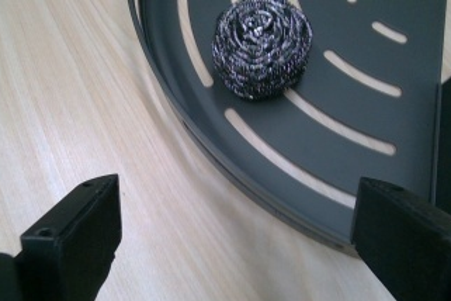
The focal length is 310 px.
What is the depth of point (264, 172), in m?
0.189
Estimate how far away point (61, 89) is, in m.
0.219
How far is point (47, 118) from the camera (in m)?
0.214
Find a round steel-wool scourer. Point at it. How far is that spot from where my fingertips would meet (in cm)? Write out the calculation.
Where the fingertips would meet: at (229, 192), depth ≈ 11.2 cm
Round steel-wool scourer: at (263, 31), depth ≈ 16.9 cm
Ahead = object depth − fingertip depth = 16.9 − 11.2 = 5.7 cm
Right of the fingertips ≈ 2.3 cm
Down from the fingertips ≈ -8.5 cm
Total distance = √(ahead² + right² + down²) = √(5.7² + 2.3² + (-8.5)²) = 10.5 cm
